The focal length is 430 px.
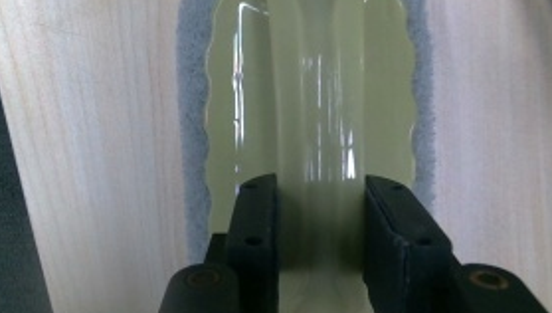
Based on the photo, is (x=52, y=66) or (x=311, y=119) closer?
(x=311, y=119)

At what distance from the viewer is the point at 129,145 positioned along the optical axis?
167mm

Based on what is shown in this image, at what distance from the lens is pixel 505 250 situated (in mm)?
168

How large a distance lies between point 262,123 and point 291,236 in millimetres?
32

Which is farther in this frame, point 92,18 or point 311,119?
point 92,18

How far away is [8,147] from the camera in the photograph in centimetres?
25.5

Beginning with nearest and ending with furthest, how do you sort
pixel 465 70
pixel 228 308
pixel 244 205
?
1. pixel 228 308
2. pixel 244 205
3. pixel 465 70

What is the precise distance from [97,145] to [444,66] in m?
0.13

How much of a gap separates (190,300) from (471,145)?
0.13 metres

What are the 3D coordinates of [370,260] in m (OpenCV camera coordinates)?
(0.020, 0.022, 0.089)

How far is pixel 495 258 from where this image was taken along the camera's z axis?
169mm

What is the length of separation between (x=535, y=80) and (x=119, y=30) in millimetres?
154

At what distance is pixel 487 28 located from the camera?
15.6cm

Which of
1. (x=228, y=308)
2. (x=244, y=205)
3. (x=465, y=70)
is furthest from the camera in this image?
(x=465, y=70)

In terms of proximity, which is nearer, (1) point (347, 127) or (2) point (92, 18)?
(1) point (347, 127)

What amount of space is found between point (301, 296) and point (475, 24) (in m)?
0.12

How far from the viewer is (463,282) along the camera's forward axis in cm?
6.7

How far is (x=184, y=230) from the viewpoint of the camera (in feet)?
0.56

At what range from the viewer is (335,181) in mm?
96

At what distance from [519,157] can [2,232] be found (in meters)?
0.26

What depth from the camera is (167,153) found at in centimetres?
16.7

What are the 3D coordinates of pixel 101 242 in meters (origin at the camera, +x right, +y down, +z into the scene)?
(-0.071, 0.035, 0.174)

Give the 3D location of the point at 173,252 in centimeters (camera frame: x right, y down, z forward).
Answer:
(-4.2, 3.9, 17.3)
